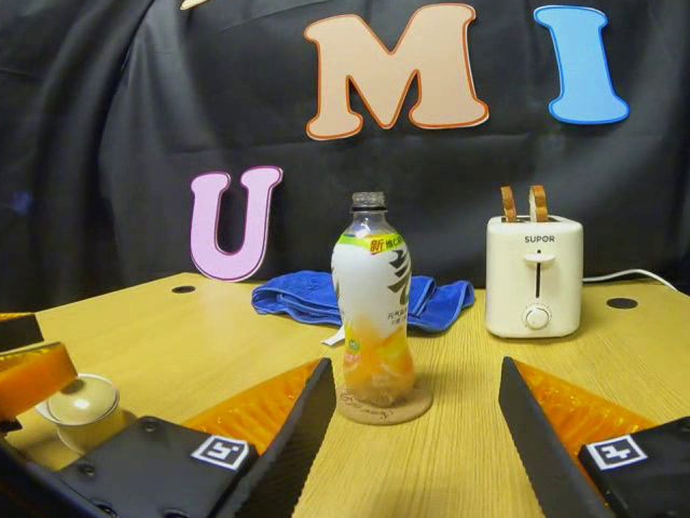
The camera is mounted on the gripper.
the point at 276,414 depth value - 10.9 cm
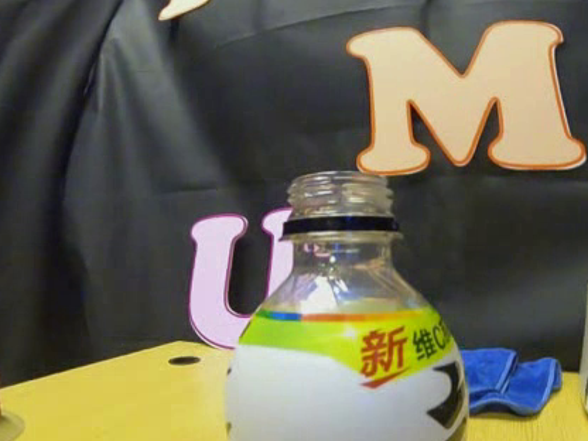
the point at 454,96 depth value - 75.0 cm
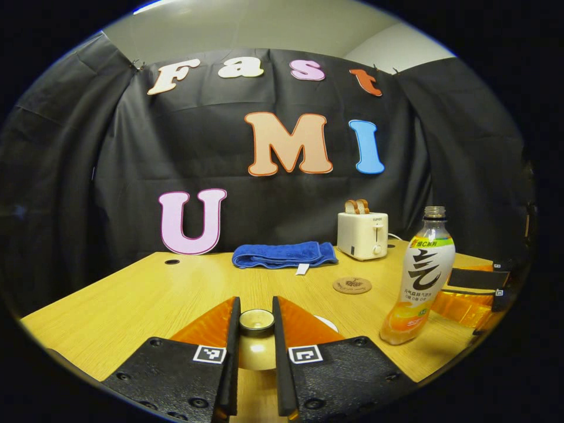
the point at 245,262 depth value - 54.4 cm
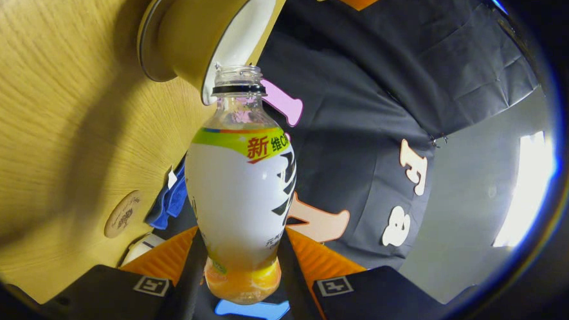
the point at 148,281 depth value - 6.1 cm
